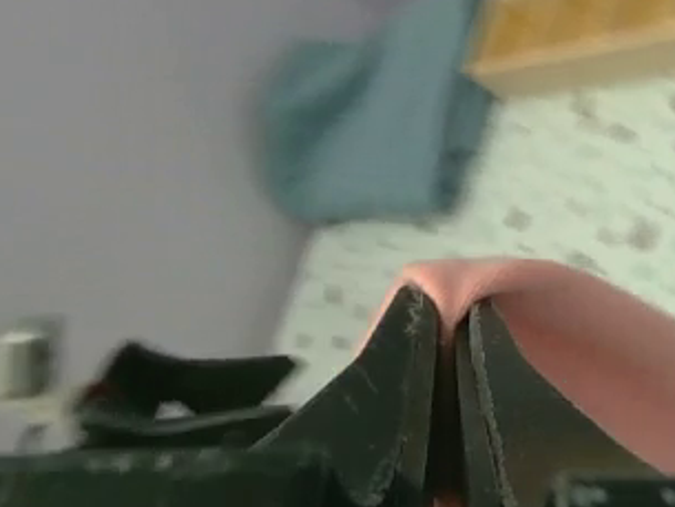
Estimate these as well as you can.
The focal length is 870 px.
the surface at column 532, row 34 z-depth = 29.6 in.
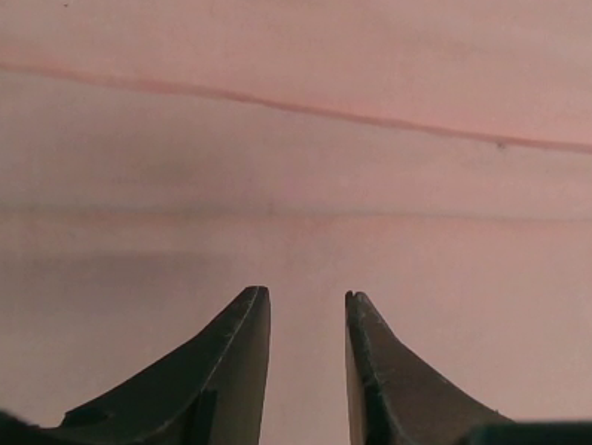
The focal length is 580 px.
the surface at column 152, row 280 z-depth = 7.9 in.
